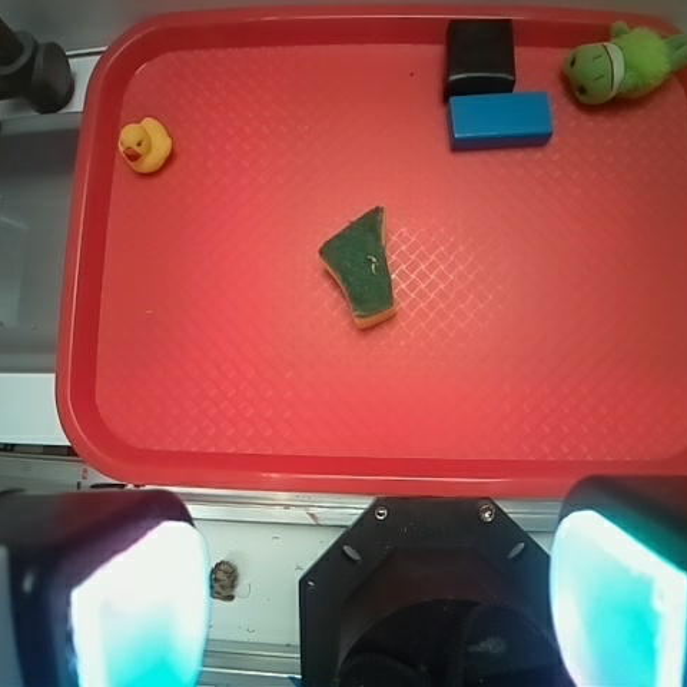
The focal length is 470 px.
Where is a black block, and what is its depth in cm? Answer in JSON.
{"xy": [480, 57], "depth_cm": 27.4}
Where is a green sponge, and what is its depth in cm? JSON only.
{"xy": [364, 265], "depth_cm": 25.6}
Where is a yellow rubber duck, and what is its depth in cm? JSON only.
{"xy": [143, 143], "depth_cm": 28.3}
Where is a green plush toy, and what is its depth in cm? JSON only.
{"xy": [626, 63], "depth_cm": 26.2}
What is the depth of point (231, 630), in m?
0.276
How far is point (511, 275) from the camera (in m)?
0.283
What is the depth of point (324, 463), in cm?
27.5
